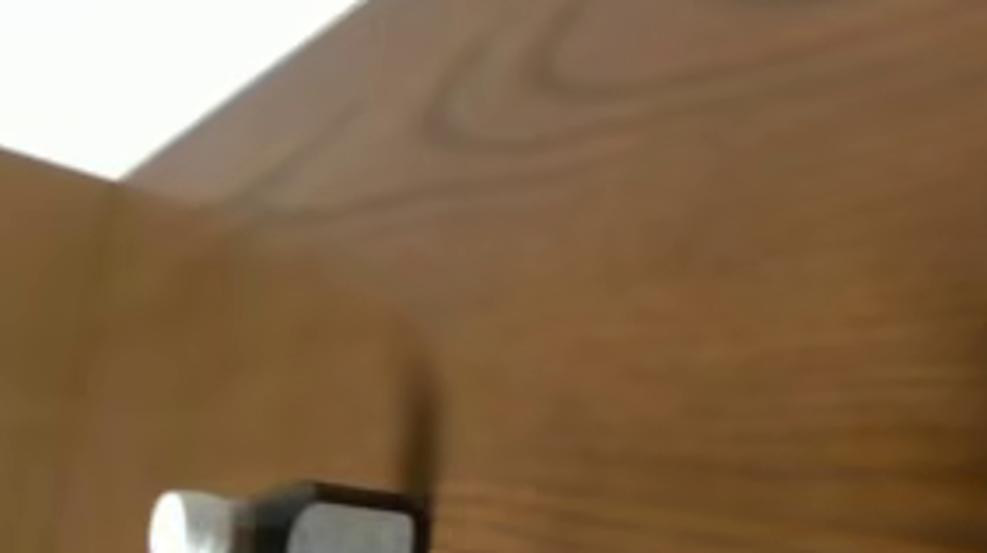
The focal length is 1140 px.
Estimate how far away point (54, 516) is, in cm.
91.7
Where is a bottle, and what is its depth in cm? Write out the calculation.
Position in the image: (320, 540)
Edge pixels: (148, 544), (425, 544)
Apparent size = 425 - 148 = 277 px
True size ≈ 11.4 cm
Depth = focal length · true size / apparent size = 1140 · 11.4 / 277 = 46.9 cm
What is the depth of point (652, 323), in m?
0.402
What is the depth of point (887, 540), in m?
0.312
